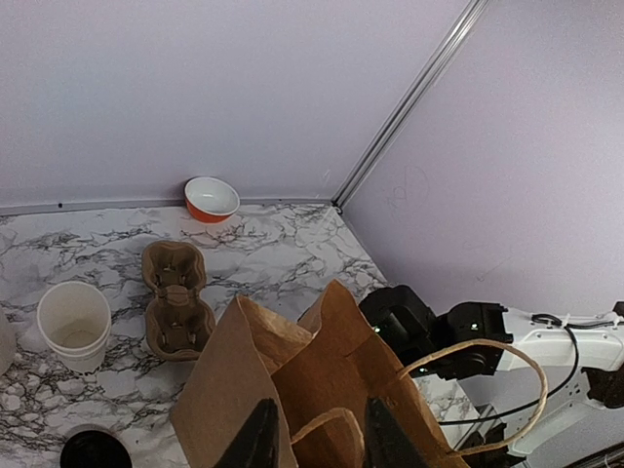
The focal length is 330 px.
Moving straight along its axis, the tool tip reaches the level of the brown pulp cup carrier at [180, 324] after 31cm.
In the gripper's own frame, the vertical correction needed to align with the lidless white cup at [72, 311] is 13cm down.
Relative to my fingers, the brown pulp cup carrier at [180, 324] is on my left.
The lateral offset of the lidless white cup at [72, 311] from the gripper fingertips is 31cm left.
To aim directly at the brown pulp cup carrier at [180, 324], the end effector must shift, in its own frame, down.
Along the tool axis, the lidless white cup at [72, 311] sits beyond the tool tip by 20cm.
